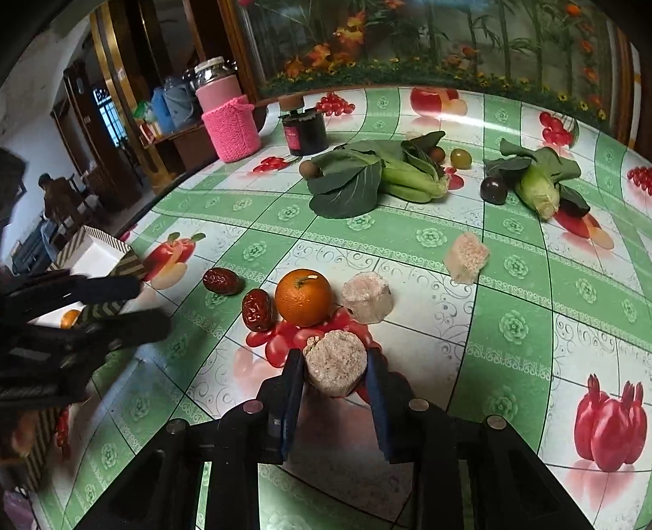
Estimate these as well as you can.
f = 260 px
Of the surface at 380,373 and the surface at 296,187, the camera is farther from the surface at 296,187.
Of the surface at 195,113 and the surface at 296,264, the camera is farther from the surface at 195,113.
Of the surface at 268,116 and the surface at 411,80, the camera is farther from the surface at 411,80.
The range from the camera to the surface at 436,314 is 14 cm.
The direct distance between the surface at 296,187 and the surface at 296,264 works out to 12 cm.
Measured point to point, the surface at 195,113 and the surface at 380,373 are 166 cm apart.
